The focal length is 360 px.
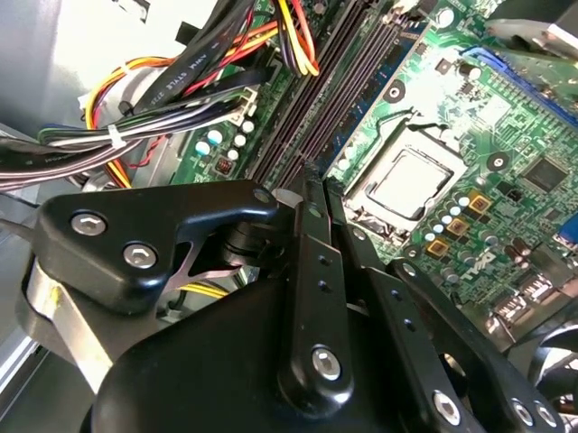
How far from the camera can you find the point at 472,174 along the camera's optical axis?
8.02 inches

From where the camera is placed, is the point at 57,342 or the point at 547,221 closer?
the point at 57,342

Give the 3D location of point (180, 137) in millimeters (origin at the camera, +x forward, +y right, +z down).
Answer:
(202, -61, -44)

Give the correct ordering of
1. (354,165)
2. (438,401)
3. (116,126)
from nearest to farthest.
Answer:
(438,401), (116,126), (354,165)

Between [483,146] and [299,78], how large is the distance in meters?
0.108

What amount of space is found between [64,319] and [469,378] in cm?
9.5

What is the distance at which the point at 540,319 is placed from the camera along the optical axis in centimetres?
19.6

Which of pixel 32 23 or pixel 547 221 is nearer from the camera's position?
pixel 32 23

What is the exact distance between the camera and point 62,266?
6.7 cm

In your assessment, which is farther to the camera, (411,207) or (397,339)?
(411,207)

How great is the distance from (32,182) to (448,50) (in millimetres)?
187

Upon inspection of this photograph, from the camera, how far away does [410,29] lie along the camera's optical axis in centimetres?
16.2

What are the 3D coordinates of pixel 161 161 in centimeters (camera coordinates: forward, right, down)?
(20.9, -7.4, -3.1)

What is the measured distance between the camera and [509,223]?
221 mm

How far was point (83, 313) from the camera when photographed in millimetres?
66

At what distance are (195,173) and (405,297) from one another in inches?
5.85

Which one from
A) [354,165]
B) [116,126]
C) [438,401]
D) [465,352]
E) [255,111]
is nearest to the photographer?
[438,401]

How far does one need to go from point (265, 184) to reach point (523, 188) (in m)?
0.152

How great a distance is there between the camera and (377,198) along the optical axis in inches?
8.17

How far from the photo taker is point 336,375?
6.2 centimetres

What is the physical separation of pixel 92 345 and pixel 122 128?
0.284ft

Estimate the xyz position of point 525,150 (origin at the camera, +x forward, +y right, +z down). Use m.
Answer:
(0.196, 0.131, -0.036)

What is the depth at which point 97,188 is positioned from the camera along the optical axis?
18.2 cm
